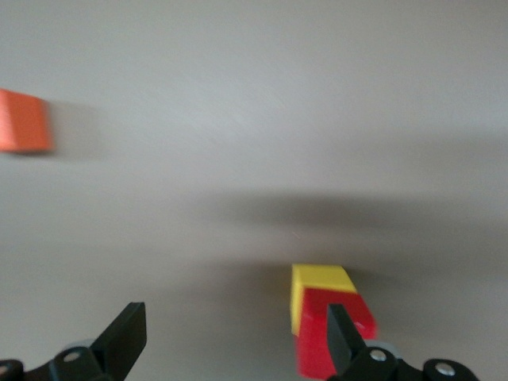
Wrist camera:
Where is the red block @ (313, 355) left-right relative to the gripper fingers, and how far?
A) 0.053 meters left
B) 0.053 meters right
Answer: B
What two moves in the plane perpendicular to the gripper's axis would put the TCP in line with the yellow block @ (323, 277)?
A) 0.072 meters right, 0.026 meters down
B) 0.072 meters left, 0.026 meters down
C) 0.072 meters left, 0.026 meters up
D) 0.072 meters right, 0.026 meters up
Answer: A
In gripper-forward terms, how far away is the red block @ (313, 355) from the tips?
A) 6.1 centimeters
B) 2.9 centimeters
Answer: A
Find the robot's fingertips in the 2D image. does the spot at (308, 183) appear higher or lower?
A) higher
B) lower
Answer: A
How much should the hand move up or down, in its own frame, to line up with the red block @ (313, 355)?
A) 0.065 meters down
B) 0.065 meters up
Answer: A
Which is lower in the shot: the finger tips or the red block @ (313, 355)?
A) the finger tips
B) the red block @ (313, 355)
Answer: B
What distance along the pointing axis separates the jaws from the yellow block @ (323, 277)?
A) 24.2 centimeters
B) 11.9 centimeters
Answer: B
